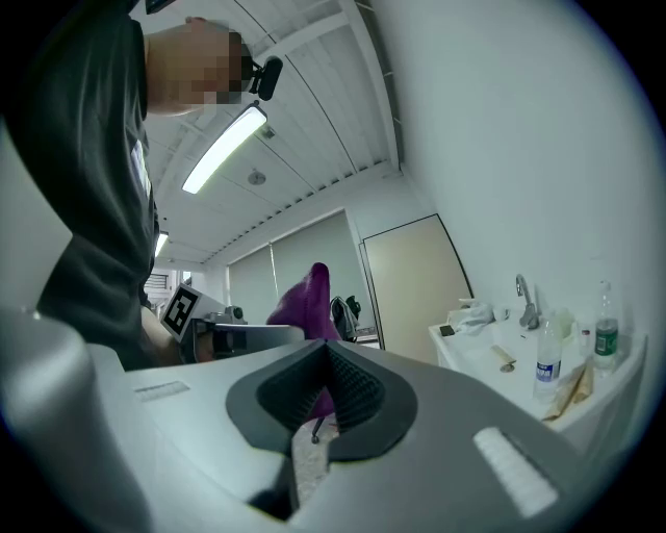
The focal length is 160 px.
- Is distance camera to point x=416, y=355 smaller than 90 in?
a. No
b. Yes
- b
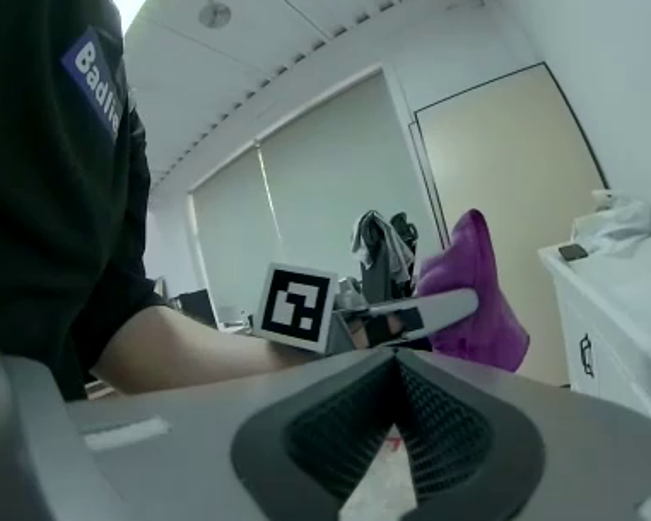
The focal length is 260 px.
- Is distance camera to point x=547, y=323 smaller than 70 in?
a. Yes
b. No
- a
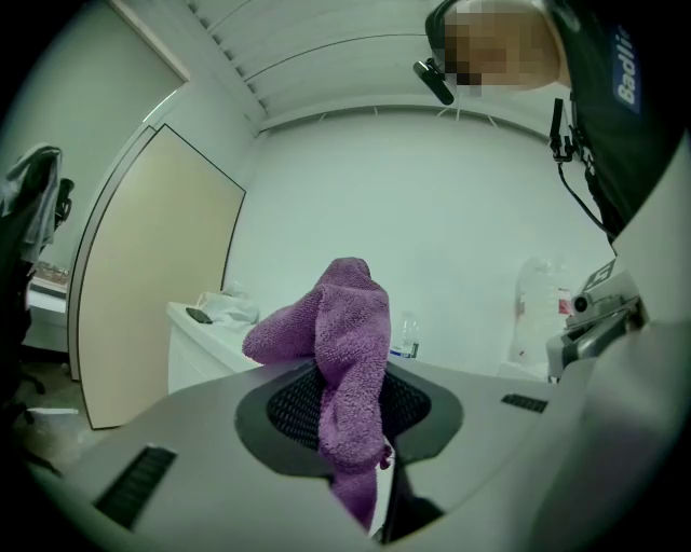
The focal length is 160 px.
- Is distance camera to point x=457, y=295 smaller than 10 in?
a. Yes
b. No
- b
